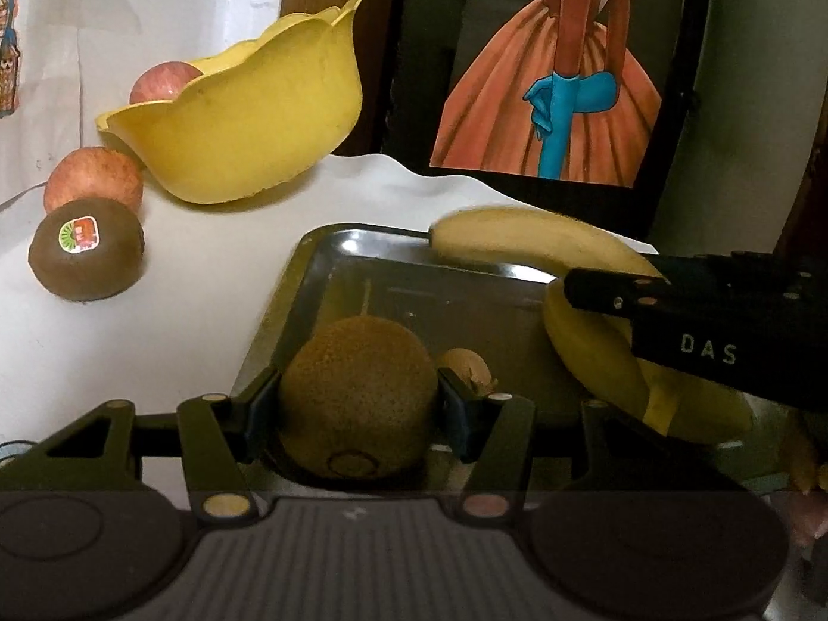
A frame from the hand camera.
With the banana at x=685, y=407 as the reference, the fuzzy brown kiwi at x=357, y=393 lies to the left in the picture.
toward the banana, the camera-relative depth direction for the yellow scalloped bowl at x=278, y=100: closer
Vertical direction in the photo, the yellow scalloped bowl at x=278, y=100 to the fuzzy brown kiwi: down.
Which way the yellow scalloped bowl at x=278, y=100 moves to reach the banana, left or right in the image: right.
